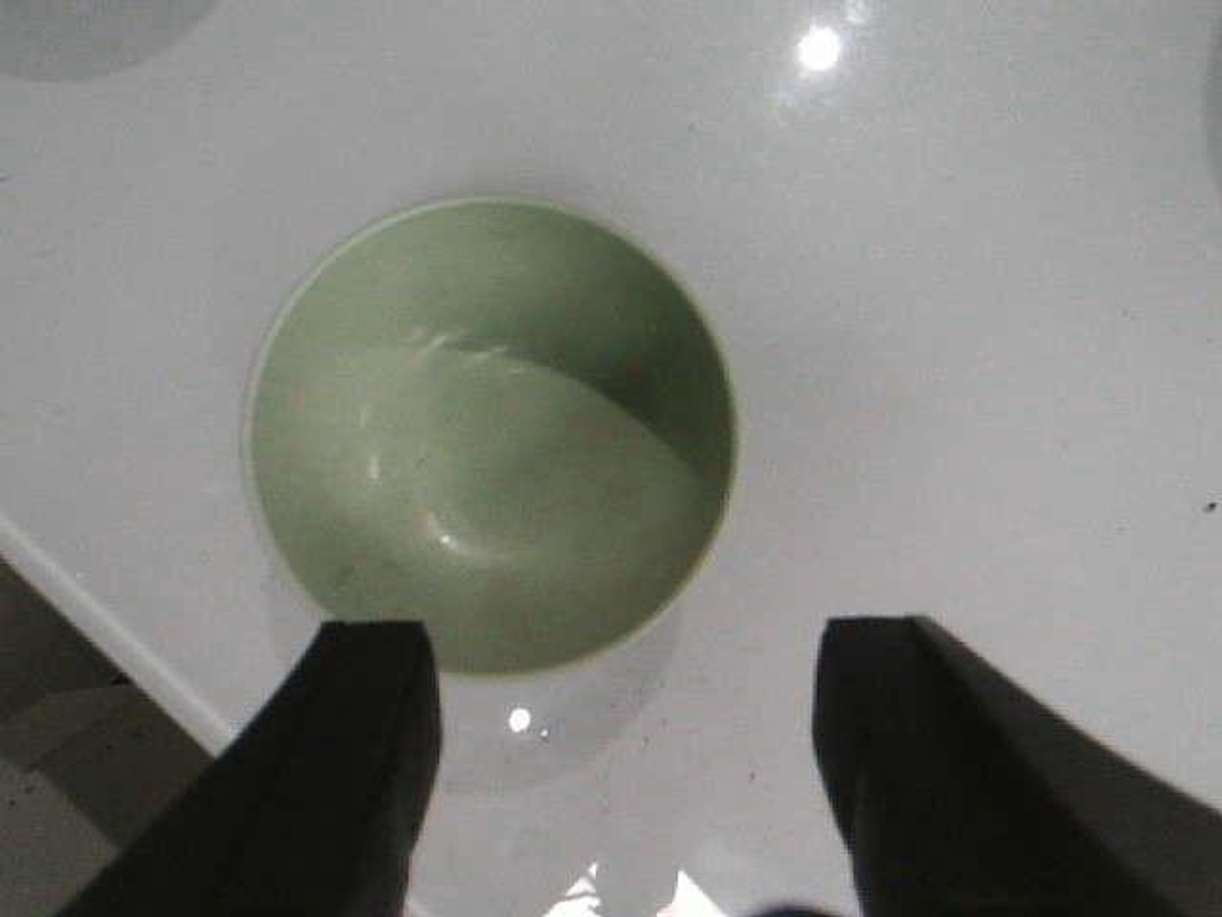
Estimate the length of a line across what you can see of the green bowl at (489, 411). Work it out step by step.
True span ≈ 12.9 cm
Opposite edges: (271, 330), (712, 533)
Span in the image = √((712 - 271)² + (533 - 330)²) = 485 px
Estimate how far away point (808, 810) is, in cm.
29.1
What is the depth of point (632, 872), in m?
0.290
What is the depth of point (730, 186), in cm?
31.5
